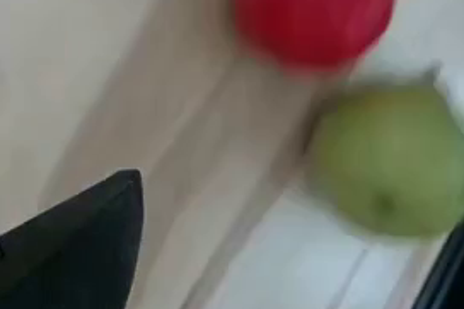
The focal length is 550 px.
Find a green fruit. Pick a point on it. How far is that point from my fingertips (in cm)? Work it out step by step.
Where the fingertips would meet: at (312, 195), depth: about 11.0 cm
Green fruit: at (389, 145), depth: about 23.9 cm
Forward = object depth - fingertip depth = 23.9 - 11.0 = 12.9 cm
Right of the fingertips: about 4.5 cm
Down from the fingertips: about 0.1 cm
Straight-line distance = sqrt(forward^2 + right^2 + down^2) = sqrt(12.9^2 + 4.5^2 + 0.1^2) = 13.7 cm
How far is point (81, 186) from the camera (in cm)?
22.6
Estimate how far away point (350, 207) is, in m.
0.250
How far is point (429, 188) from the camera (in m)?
0.241
